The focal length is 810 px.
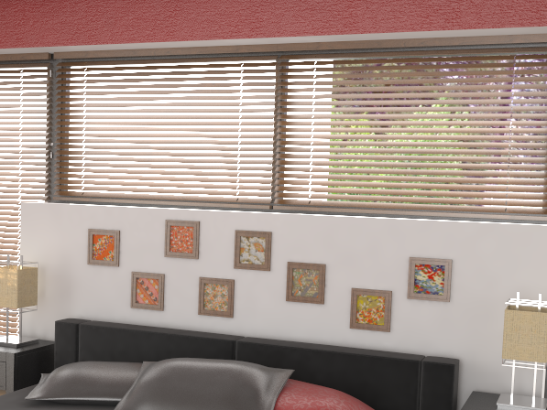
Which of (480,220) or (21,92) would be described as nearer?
(480,220)

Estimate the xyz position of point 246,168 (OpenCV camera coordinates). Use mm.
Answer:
(-146, -197, 4477)

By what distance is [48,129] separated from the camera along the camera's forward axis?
4.99 meters

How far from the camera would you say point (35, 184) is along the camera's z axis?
197 inches

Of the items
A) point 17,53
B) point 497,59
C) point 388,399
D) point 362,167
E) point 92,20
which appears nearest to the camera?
point 388,399

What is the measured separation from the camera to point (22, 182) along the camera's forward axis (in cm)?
509

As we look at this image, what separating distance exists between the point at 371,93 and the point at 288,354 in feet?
4.64

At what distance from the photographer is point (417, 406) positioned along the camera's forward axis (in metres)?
3.67

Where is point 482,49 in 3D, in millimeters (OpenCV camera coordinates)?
(1020, -756, 4043)

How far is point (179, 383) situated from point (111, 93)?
6.63 ft

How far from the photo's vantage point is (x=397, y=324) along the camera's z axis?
3.89 metres

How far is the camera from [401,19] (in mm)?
4000

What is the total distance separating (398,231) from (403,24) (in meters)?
1.00

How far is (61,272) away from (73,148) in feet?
2.53

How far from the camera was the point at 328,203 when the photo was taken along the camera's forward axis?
431 centimetres

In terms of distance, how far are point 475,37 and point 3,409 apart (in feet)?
9.21

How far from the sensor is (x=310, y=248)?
4.05 m

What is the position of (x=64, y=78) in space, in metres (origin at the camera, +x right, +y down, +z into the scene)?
(-1.26, -0.76, 4.96)

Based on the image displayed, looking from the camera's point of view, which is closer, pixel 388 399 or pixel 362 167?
pixel 388 399

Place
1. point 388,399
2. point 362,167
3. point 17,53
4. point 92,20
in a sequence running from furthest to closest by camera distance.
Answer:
point 17,53, point 92,20, point 362,167, point 388,399

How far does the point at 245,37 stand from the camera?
429 centimetres

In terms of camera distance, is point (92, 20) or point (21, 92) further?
point (21, 92)

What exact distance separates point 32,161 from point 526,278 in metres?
3.01
